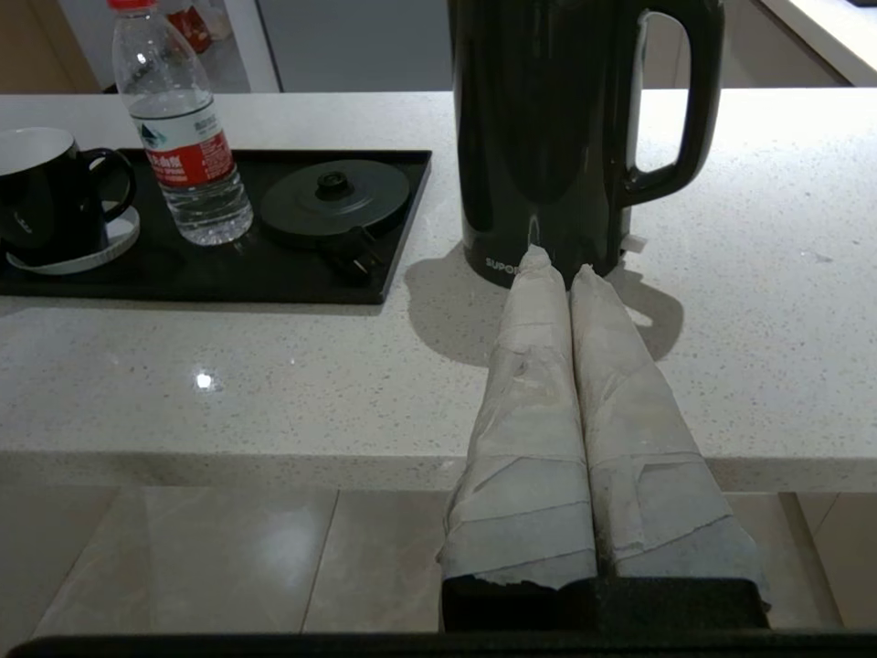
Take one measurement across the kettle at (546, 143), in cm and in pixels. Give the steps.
Physical size ≈ 17.1 cm
Endpoints: (458, 143), (709, 143)
Size in the image = 709 - 458 = 251 px
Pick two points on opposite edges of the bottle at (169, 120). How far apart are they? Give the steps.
Physical size ≈ 6.0 cm
Endpoints: (140, 133), (213, 101)
Size in the image = √((213 - 140)² + (133 - 101)²) = 80 px
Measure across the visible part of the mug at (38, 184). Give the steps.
Physical size ≈ 11.3 cm
Endpoints: (27, 128), (54, 263)
Size in the image = √((54 - 27)² + (263 - 128)²) = 138 px
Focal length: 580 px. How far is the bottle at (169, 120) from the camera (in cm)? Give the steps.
Distance = focal length × physical size / size in the image = 580 × 6.0 / 80 = 43.5 cm
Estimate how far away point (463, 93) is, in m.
0.39
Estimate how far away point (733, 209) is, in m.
0.55
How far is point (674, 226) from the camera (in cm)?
52.9
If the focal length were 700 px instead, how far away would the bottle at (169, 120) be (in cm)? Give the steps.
Distance = focal length × physical size / size in the image = 700 × 6.0 / 80 = 52.5 cm
